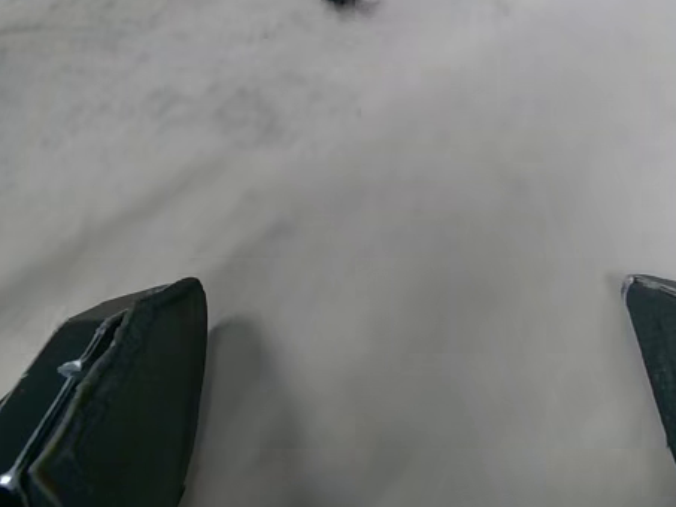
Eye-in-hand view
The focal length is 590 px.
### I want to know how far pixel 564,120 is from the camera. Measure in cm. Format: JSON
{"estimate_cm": 13.2}

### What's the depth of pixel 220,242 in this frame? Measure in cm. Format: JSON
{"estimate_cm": 12.0}

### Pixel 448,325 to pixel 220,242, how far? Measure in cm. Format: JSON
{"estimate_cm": 4.9}

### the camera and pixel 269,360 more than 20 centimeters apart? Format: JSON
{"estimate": false}

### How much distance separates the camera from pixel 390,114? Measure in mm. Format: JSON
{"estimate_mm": 140}

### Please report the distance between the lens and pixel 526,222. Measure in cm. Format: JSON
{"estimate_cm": 11.5}

